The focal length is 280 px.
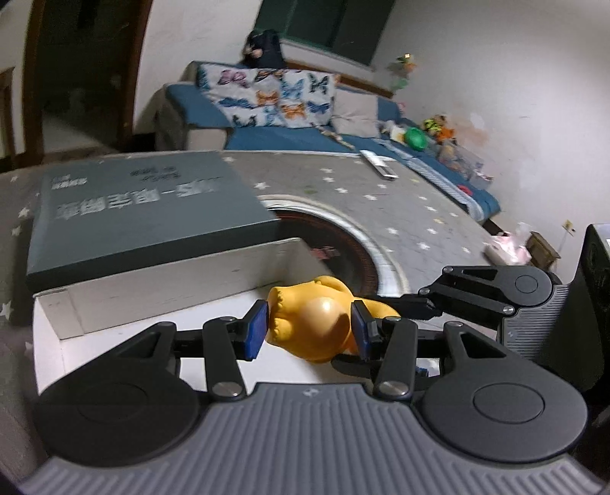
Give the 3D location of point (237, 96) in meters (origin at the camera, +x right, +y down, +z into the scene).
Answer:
(-0.499, -0.967, 1.722)

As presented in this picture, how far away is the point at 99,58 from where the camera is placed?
190.1 centimetres

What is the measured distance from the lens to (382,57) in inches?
129.49

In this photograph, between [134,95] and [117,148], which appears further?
[117,148]

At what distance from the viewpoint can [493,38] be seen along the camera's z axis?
81.40 inches

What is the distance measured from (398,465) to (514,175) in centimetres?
314.4

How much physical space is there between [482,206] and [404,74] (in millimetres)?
2078

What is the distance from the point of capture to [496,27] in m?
1.99

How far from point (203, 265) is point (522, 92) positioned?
10.721 ft

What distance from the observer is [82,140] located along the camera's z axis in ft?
5.76

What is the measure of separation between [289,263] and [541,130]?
3043 millimetres

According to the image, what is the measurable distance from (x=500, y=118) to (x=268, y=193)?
2.98 metres

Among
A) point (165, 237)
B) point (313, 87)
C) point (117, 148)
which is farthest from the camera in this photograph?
point (313, 87)

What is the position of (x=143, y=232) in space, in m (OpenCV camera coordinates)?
(-0.162, -0.006, 0.241)

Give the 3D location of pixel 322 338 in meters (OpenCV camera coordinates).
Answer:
(0.006, 0.052, 0.140)

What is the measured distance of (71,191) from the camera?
24.4 cm

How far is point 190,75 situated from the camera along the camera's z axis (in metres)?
1.65

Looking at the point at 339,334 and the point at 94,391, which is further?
the point at 339,334

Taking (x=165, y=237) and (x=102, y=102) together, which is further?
(x=102, y=102)

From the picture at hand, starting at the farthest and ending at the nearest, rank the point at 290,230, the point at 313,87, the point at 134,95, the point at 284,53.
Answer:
1. the point at 284,53
2. the point at 313,87
3. the point at 134,95
4. the point at 290,230

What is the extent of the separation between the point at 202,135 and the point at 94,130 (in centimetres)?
174.2

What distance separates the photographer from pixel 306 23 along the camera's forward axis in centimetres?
260.5

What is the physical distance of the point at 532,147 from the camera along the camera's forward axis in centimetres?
209.9
